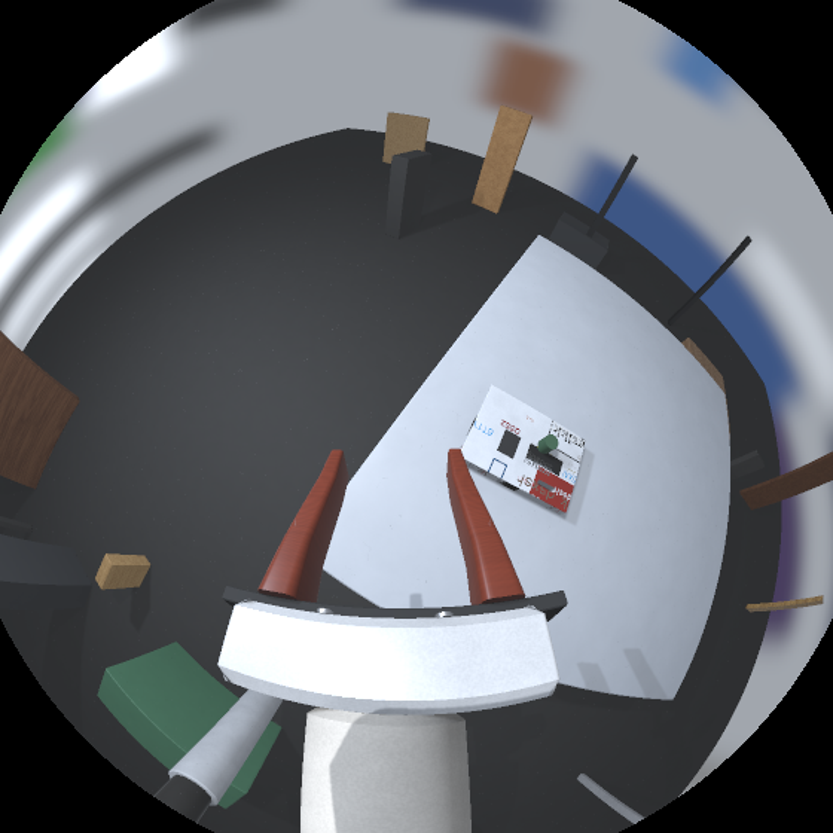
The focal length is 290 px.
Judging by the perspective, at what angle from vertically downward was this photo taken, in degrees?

24

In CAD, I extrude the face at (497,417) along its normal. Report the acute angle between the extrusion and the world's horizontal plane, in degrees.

90

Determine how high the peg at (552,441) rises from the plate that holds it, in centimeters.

2

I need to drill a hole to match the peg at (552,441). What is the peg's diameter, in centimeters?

2

